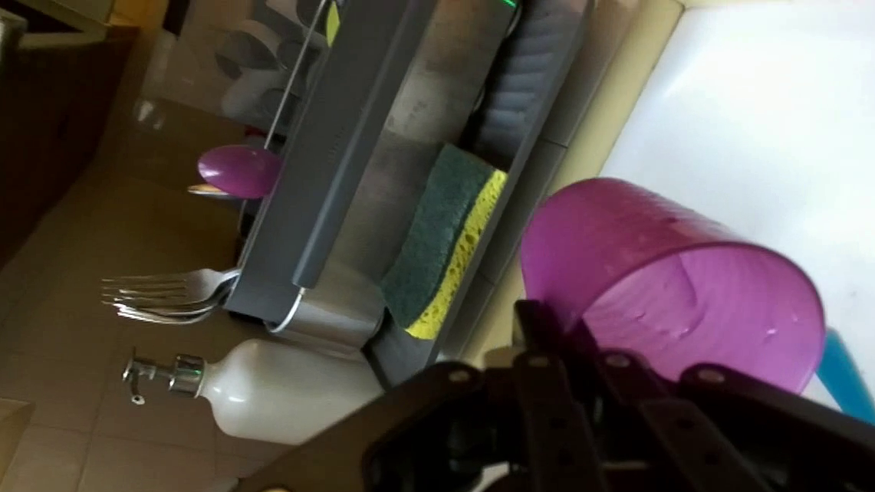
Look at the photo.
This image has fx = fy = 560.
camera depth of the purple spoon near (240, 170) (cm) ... 35
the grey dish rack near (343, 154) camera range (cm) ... 37
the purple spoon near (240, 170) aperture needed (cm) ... 5
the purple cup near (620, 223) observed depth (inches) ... 6
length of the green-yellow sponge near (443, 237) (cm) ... 12
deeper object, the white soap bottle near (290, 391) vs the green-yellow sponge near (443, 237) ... white soap bottle
